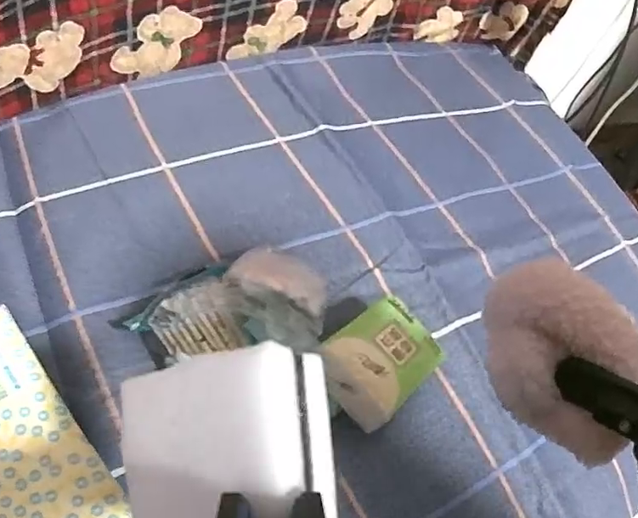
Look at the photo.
Quick check: how far is the surface at <378, 291> from the surface at <111, 443>? Answer in mm. 187 mm.
In this photo, does the surface at <378, 291> lie less than 160 mm from the point the shot was taken from? True or false? False.
Say the depth of the surface at <111, 443>. Answer in mm. 232 mm.
Distance of the surface at <477, 79> from the lens? Answer in mm. 540 mm.
Distance, the surface at <477, 79> to the surface at <590, 353>? Answer in mm. 442 mm.
For this image, determine the depth of the surface at <590, 353>. Answer in mm. 174 mm.
Can you tell how far the surface at <31, 380> is from the camera? Answer in mm. 190 mm.
How far off is the surface at <55, 172> from whoever took this picture? Answer in mm. 326 mm.
